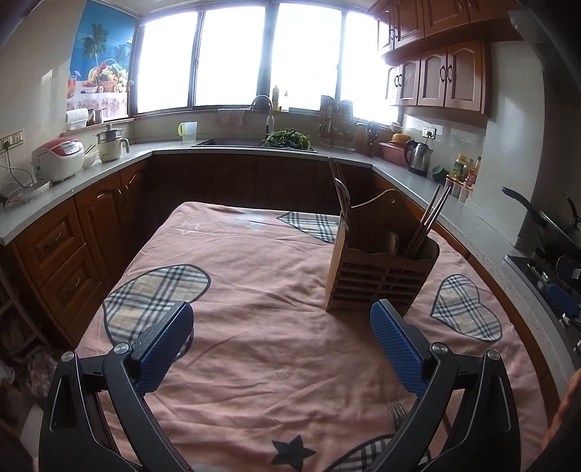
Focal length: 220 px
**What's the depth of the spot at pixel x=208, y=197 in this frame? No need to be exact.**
1.4 meters

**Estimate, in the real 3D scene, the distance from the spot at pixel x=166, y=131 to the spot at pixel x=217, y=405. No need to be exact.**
2.1 meters

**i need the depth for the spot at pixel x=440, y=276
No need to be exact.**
0.4 meters

